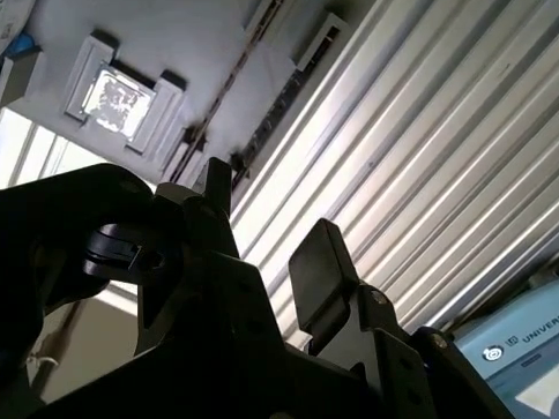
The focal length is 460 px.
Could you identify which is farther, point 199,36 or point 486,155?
point 486,155

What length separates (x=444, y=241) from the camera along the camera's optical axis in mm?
368

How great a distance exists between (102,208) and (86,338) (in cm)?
34.8

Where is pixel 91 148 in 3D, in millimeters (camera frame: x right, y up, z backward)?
(-129, 42, -306)

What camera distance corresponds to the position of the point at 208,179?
0.453 ft

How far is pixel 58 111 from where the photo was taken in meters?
0.283

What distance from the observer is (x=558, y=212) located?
1.192 ft

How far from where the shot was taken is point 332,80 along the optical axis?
304mm

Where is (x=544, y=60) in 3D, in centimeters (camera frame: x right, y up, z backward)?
(17.0, 9.5, -30.8)

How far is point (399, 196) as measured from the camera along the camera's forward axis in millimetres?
347

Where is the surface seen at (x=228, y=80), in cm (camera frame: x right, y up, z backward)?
(-3.3, 8.2, -29.2)

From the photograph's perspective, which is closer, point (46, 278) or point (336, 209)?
point (46, 278)

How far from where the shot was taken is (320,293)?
0.132 meters

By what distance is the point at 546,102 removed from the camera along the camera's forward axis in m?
0.321

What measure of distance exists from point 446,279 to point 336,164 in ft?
0.474

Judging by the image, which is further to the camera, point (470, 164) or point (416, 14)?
point (470, 164)

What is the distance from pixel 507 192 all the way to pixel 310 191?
0.148 m

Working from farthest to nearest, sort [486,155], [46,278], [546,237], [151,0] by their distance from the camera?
1. [546,237]
2. [486,155]
3. [151,0]
4. [46,278]

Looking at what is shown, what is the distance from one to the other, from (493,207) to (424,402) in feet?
1.006

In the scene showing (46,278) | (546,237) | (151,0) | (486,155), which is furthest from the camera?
(546,237)

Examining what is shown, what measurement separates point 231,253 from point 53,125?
9.63 inches

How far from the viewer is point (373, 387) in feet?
0.292

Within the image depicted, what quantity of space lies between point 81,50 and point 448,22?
0.738 feet
